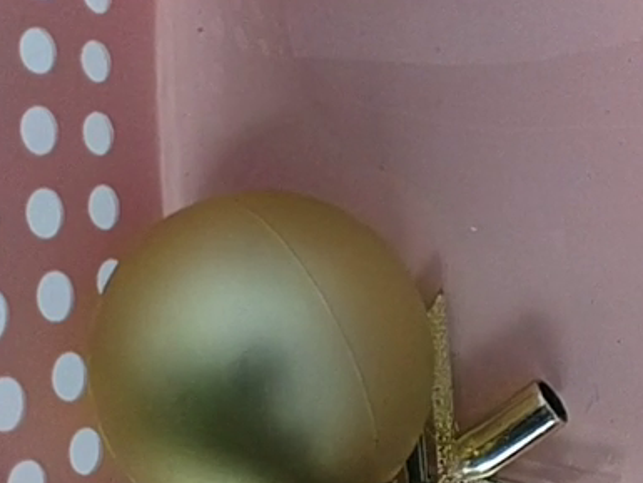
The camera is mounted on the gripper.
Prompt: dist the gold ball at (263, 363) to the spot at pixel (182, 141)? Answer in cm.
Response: about 6.4cm

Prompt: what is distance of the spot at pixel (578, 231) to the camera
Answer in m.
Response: about 0.100m

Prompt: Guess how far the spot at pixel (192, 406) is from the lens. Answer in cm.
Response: about 8.2cm

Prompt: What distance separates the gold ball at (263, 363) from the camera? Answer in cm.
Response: about 8.1cm

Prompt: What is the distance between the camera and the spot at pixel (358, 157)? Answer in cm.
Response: about 11.3cm

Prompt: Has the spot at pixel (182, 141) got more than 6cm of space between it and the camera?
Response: yes

